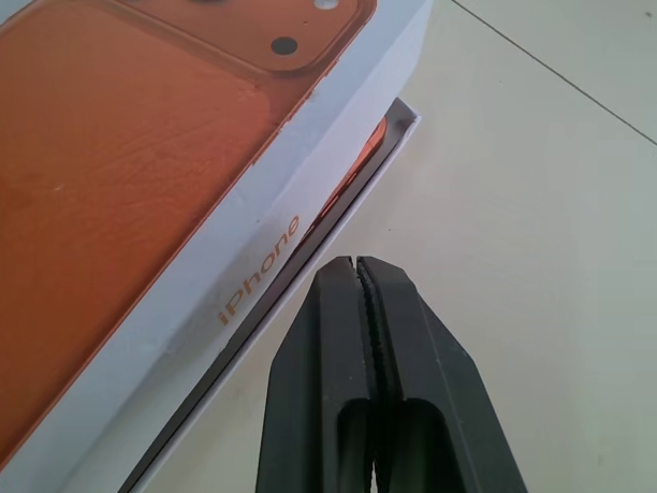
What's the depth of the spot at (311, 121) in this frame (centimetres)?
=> About 9.9 centimetres from the camera.
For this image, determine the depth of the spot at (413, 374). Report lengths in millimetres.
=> Its depth is about 61 millimetres.
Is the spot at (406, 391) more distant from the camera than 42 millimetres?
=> Yes
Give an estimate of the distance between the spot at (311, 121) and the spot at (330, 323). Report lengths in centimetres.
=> Roughly 5.1 centimetres.
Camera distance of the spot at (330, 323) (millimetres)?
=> About 70 millimetres from the camera.
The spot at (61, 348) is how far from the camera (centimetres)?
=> The spot at (61, 348) sits about 7.7 centimetres away.
